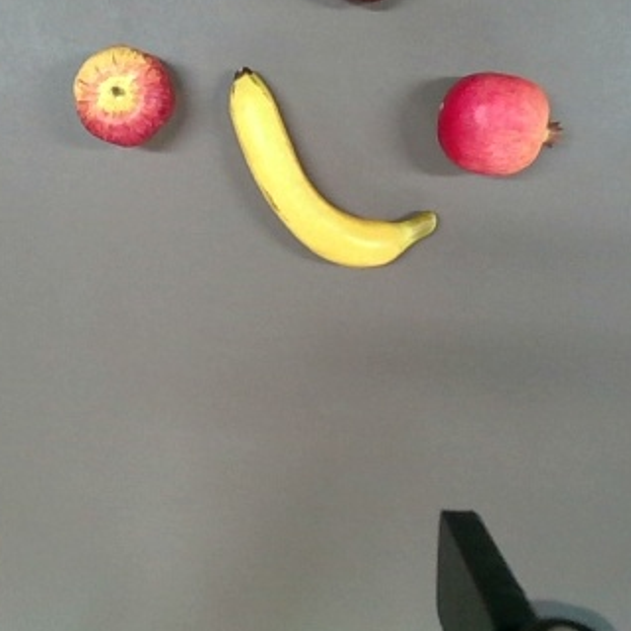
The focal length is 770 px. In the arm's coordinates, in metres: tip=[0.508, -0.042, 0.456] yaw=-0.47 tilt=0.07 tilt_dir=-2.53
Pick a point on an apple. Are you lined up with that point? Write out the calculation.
Apple: pixel (127, 99)
Spot straight below the gripper: (267, 251)
Gap right in the picture ≈ -0.095 m
Gap up in the picture ≈ 0.119 m
Picture right, in the arm's axes = (cos(yaw), sin(yaw)) = (cos(-0.47), sin(-0.47)) = (0.892, -0.453)
Picture up, in the arm's axes = (-sin(yaw), cos(yaw)) = (0.453, 0.892)
Move = gap right * picture right + gap up * picture up = -0.095 * (0.892, -0.453) + 0.119 * (0.453, 0.892) = (-0.031, 0.149) m
New position = tip + move = (0.508, -0.042) + (-0.031, 0.149) = (0.477, 0.107) m
Length of the move = sqrt((-0.031)^2 + 0.149^2) = 0.152 m
Lined up (within 0.02 m)? 0.152 >= 0.02, so no
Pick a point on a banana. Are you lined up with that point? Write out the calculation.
Banana: pixel (302, 202)
Spot straight below the gripper: (267, 251)
Gap right in the picture ≈ 0.028 m
Gap up in the picture ≈ 0.042 m
Picture right, in the arm's axes = (cos(yaw), sin(yaw)) = (cos(-0.47), sin(-0.47)) = (0.892, -0.453)
Picture up, in the arm's axes = (-sin(yaw), cos(yaw)) = (0.453, 0.892)
Move = gap right * picture right + gap up * picture up = 0.028 * (0.892, -0.453) + 0.042 * (0.453, 0.892) = (0.044, 0.025) m
New position = tip + move = (0.508, -0.042) + (0.044, 0.025) = (0.552, -0.017) m
Length of the move = sqrt(0.044^2 + 0.025^2) = 0.051 m
Lined up (within 0.02 m)? 0.051 >= 0.02, so no
